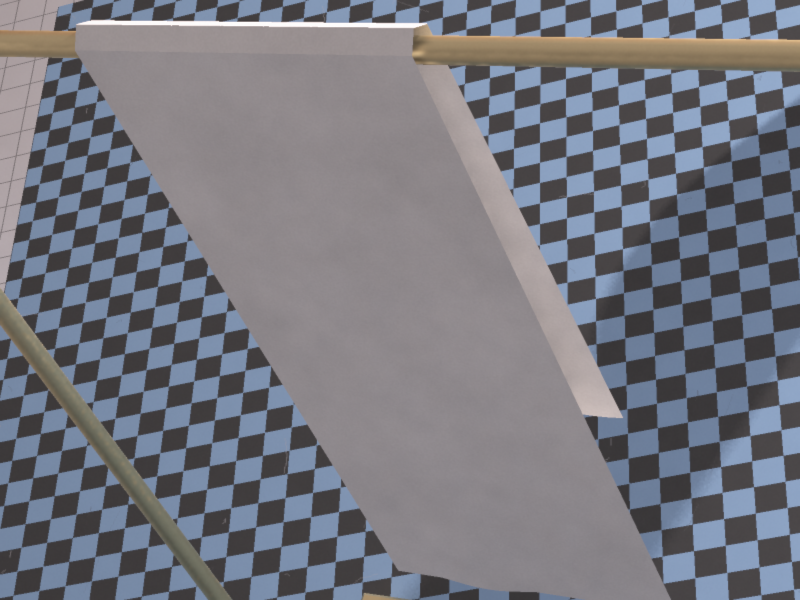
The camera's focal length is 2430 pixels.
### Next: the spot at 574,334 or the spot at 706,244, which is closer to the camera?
The spot at 574,334, I think.

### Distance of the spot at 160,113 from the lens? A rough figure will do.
It's 72 cm away.

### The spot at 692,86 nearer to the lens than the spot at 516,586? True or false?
false

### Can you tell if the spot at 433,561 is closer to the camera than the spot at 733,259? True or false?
true

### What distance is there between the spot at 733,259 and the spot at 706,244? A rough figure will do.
Estimated: 2 cm.

